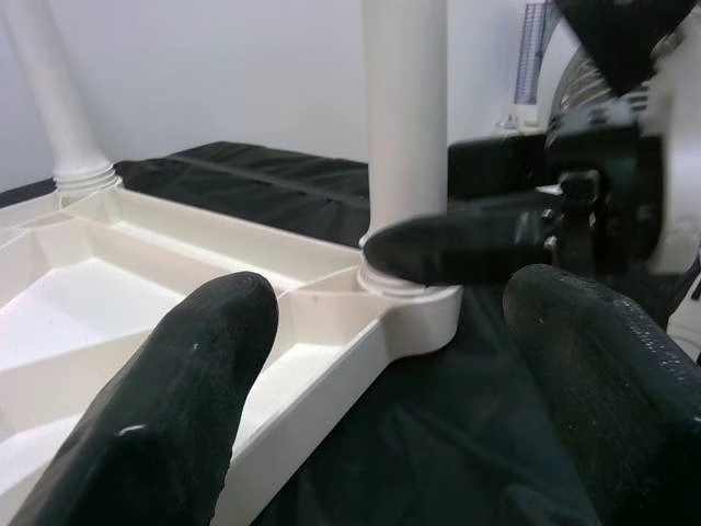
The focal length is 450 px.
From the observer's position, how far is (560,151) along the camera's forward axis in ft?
0.44

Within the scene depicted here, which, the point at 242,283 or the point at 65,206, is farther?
the point at 65,206

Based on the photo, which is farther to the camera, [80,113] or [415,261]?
[80,113]

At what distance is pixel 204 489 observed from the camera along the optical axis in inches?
2.58

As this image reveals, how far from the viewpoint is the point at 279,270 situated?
28.0 cm

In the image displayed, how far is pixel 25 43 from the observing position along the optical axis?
339mm

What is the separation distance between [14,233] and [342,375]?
0.26 meters

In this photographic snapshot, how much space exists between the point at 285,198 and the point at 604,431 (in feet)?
1.35

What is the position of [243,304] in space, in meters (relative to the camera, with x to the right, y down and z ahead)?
(-0.021, 0.007, 0.083)

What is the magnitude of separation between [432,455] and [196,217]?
0.760 ft

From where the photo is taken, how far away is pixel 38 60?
0.34 m

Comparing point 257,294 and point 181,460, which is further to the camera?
point 257,294

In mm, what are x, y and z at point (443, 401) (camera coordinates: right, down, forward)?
(39, 58, 192)

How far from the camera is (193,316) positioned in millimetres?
73

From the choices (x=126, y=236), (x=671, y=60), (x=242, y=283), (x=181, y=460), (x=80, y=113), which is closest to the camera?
(x=181, y=460)

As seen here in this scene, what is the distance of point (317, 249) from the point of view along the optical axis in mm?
257

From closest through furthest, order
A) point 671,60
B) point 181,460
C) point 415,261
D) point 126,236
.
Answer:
1. point 181,460
2. point 671,60
3. point 415,261
4. point 126,236

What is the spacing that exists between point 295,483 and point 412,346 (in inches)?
3.16

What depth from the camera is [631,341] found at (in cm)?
6.4

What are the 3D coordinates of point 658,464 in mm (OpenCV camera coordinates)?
(39, 25, 57)

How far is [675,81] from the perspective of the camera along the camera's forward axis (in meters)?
0.12

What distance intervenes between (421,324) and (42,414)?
0.17 metres
